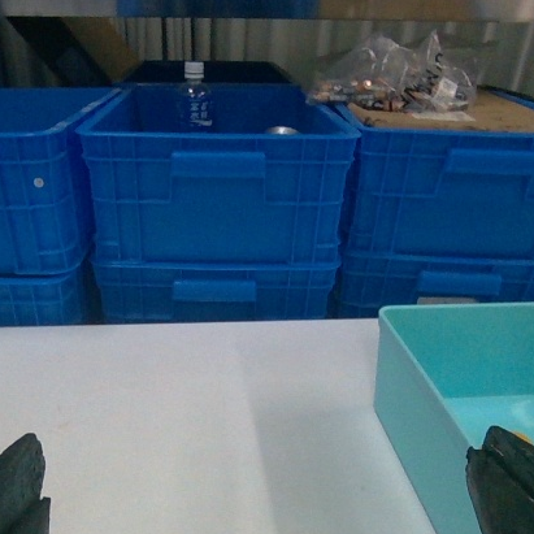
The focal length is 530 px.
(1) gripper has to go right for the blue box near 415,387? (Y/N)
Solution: Y.
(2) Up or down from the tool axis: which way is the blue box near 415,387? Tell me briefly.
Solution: You'd move down.
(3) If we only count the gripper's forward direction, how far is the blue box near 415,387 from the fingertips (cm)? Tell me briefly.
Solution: I'd say 23.5 cm.
